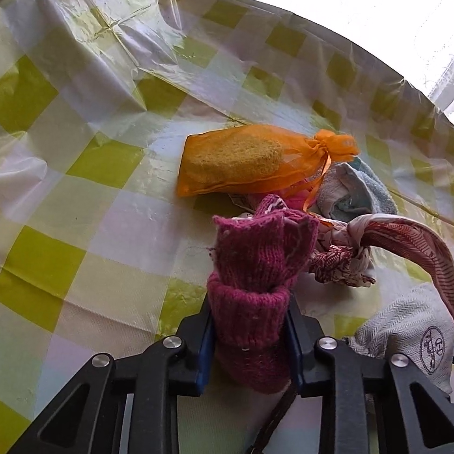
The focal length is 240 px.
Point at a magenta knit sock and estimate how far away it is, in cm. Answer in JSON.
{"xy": [260, 254], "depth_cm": 9.7}
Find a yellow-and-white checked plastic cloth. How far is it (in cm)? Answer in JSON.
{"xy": [71, 99], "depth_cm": 14.6}
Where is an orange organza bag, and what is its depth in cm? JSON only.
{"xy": [244, 159], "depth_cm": 15.9}
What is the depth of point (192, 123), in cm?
23.6
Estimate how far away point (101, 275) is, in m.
0.121
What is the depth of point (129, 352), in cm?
10.3
